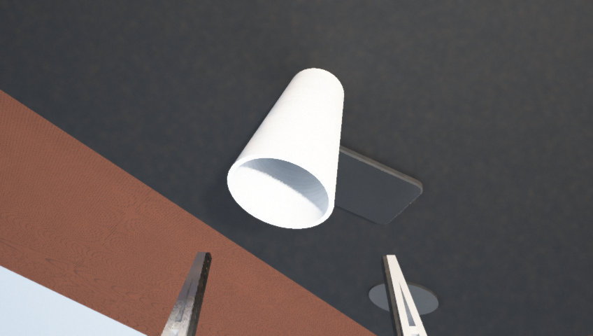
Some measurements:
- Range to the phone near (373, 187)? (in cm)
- 33.4 centimetres, roughly.
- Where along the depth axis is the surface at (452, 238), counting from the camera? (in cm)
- It's 37.1 centimetres away.
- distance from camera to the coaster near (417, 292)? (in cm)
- Estimated at 46.1 centimetres.
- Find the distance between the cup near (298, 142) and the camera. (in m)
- The camera is 0.192 metres from the cup near (298, 142).
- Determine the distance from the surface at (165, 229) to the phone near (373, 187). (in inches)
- approx 77.0 inches
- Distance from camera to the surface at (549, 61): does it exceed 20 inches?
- no
